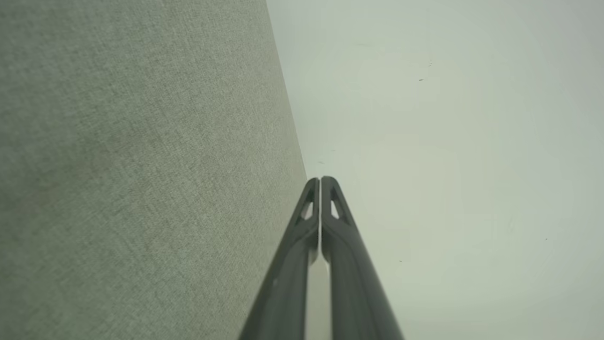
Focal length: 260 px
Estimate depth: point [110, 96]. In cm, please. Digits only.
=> 15.0
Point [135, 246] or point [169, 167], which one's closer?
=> point [135, 246]
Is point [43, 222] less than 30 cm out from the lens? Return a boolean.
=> true
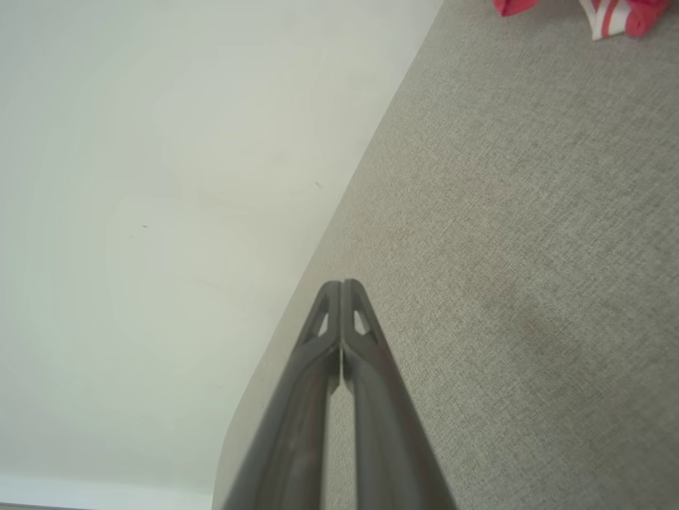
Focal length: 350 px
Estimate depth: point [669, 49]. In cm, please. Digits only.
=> 14.2
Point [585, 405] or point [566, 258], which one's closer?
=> point [585, 405]
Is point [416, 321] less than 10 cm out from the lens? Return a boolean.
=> false
